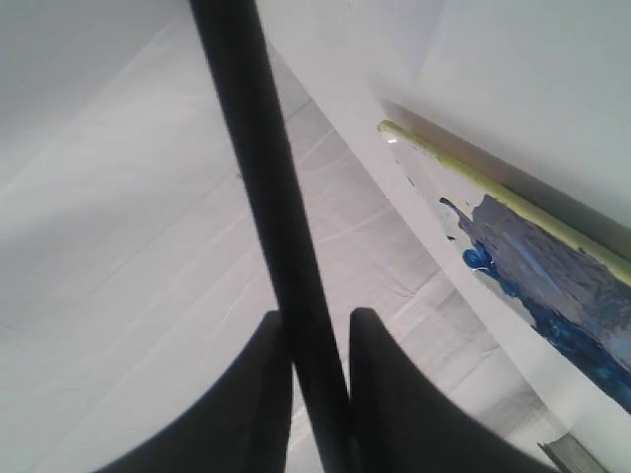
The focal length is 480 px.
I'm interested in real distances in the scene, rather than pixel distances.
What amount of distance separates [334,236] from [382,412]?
62.4 centimetres

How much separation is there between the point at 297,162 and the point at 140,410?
44.5cm

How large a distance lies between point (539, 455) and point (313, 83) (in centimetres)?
104.0

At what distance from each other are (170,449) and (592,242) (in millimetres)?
153

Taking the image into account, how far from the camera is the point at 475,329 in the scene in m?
0.89

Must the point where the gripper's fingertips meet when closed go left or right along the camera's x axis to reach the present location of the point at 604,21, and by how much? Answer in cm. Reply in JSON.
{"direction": "right", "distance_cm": 5.8}

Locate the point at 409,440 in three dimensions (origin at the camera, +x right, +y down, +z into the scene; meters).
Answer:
(0.013, 0.031, 0.066)

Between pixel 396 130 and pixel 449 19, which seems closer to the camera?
pixel 449 19

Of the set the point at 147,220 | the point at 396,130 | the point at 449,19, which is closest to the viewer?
the point at 449,19

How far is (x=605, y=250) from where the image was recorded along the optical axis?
162 mm

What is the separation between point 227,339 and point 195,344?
0.148 feet

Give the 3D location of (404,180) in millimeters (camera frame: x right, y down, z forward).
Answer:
(79, -30, 429)

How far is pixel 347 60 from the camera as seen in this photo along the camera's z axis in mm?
302

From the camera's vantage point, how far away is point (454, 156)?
248mm

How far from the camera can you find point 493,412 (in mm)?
1034

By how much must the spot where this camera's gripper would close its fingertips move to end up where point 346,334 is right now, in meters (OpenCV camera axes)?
(0.049, 0.163, 0.668)

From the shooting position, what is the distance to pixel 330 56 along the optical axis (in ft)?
1.09

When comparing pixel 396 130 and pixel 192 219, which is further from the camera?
pixel 192 219

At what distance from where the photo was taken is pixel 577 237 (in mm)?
170

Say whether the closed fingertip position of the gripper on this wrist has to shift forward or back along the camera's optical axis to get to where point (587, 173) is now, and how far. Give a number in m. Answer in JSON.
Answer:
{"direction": "forward", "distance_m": 0.033}

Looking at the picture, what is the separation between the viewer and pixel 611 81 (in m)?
0.11

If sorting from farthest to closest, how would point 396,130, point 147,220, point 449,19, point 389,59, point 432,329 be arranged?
point 432,329 → point 147,220 → point 396,130 → point 389,59 → point 449,19

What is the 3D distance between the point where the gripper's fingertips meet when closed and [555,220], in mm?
108

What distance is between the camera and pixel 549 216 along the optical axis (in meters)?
0.18

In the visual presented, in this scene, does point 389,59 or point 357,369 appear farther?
point 389,59

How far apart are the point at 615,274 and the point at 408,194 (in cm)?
31.3

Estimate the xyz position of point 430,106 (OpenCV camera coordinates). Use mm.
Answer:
(55, -51, 231)
